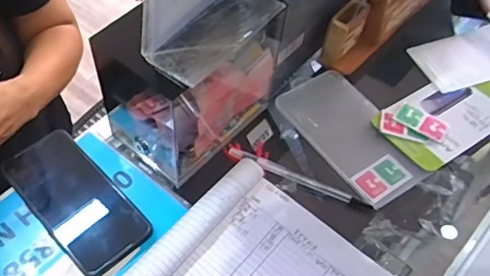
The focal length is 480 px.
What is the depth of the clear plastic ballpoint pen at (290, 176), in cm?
49.2
